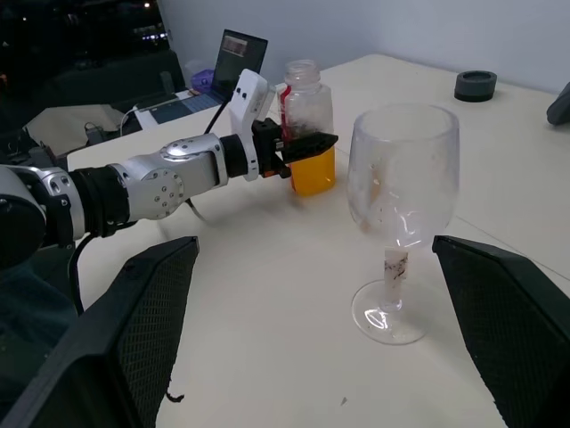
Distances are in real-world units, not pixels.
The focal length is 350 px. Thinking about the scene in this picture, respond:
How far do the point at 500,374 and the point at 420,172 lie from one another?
5.53 inches

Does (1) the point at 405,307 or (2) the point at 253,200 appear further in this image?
(2) the point at 253,200

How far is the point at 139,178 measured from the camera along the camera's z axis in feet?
1.066

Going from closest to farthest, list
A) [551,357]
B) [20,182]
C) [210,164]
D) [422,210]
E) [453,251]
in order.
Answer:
1. [551,357]
2. [453,251]
3. [422,210]
4. [20,182]
5. [210,164]

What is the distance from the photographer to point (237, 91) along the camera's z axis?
37.4 centimetres

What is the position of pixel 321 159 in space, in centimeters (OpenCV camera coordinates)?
(4.9, -6.7, 41.0)

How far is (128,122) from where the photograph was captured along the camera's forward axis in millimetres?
1155

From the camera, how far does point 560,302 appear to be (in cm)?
6.4

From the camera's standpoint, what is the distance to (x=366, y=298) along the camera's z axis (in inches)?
12.28

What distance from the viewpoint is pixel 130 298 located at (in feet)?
0.214

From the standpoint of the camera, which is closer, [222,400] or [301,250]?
[222,400]

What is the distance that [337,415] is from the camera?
0.788 feet

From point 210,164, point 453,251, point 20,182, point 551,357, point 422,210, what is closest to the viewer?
point 551,357

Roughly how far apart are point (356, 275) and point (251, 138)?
0.178 m

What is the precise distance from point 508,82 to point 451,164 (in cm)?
58.6

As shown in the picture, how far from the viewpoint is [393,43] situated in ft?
2.667

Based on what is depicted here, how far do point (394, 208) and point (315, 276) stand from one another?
0.488 feet

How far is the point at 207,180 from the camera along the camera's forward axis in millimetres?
373

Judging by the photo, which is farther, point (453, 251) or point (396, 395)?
point (396, 395)

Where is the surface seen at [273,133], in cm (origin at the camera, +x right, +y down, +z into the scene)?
(-0.6, -9.0, 38.1)

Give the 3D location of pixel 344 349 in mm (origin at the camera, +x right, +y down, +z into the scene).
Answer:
(51, 106, 278)

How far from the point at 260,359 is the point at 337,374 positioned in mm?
61

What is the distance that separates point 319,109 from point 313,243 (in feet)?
0.476
